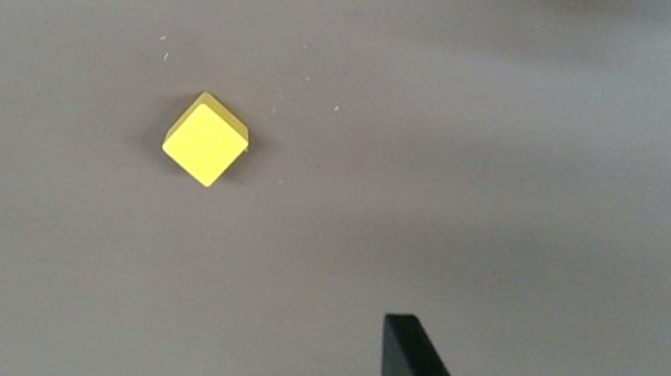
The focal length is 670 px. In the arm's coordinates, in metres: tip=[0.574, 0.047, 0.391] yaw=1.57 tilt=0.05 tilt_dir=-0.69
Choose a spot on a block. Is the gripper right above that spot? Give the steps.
Block: pixel (206, 139)
Spot straight below the gripper: (236, 87)
Error right in the image ≈ -0.022 m
Error up in the image ≈ -0.032 m
Image right, in the arm's axes = (cos(yaw), sin(yaw)) = (cos(1.57), sin(1.57)) = (0.001, 1.000)
Image up, in the arm's axes = (-sin(yaw), cos(yaw)) = (-1.000, 0.001)
Move = error right × image right + error up × image up = -0.022 × (0.001, 1.000) + (-0.032) × (-1.000, 0.001) = (0.032, -0.022) m
Target = tip + move = (0.574, 0.047) + (0.032, -0.022) = (0.606, 0.025) m
Distance to move = √(0.032² + (-0.022)²) = 0.039 m
Lined up (within 0.02 m)? 0.039 ≥ 0.02, so no
